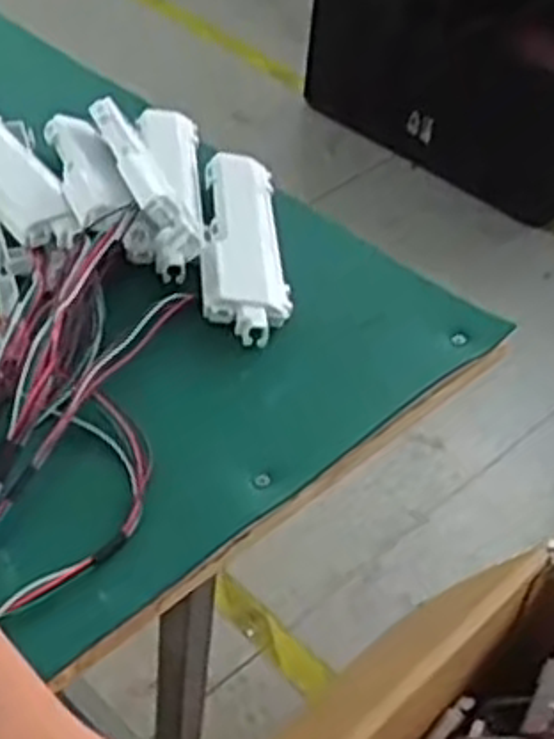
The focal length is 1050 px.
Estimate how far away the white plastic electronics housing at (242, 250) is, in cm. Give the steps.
Edge pixels: (238, 154), (250, 347)
Actual size: about 10.9 cm
Apparent size = sqrt((250 - 238)^2 + (347 - 154)^2) = 193 px
Depth = focal length * actual size / apparent size = 1050 * 10.9 / 193 = 59.3 cm
